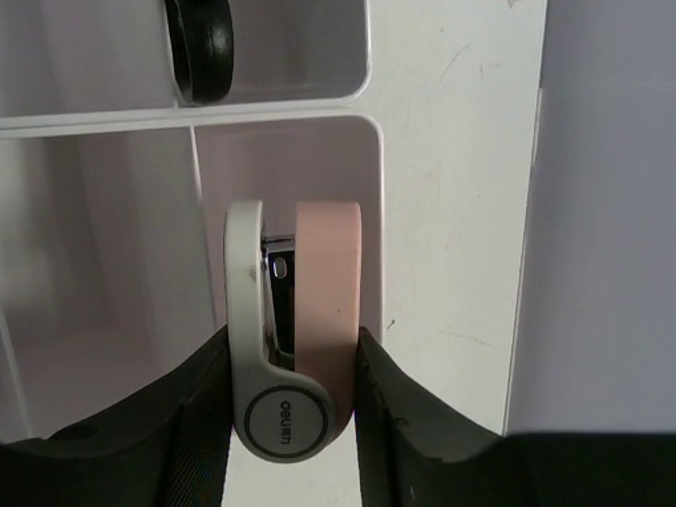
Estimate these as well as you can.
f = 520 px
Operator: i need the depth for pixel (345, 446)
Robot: About 37.0cm
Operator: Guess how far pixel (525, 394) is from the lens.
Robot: About 53.9cm
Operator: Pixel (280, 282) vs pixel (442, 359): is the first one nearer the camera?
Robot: Yes
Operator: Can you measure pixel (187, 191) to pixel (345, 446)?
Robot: About 28.0cm
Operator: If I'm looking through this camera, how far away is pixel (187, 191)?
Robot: About 14.3cm
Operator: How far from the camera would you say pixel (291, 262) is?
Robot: About 12.9cm
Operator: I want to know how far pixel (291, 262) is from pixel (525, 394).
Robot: About 48.0cm
